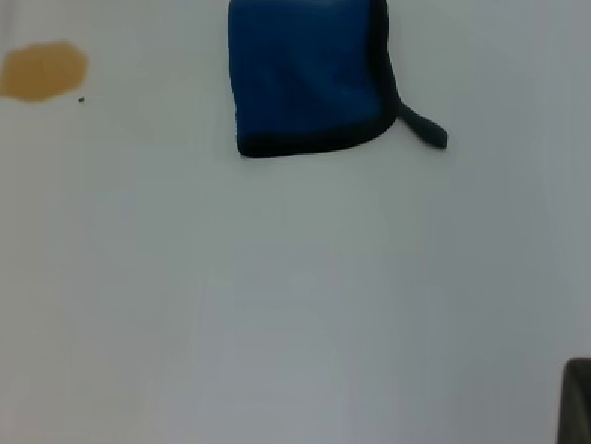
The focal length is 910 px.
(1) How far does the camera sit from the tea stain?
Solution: Depth: 61.0 centimeters.
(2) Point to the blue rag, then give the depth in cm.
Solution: (300,72), 57.9 centimeters
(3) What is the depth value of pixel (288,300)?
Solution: Depth: 51.4 centimeters.
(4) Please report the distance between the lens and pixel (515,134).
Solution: Depth: 55.5 centimeters.
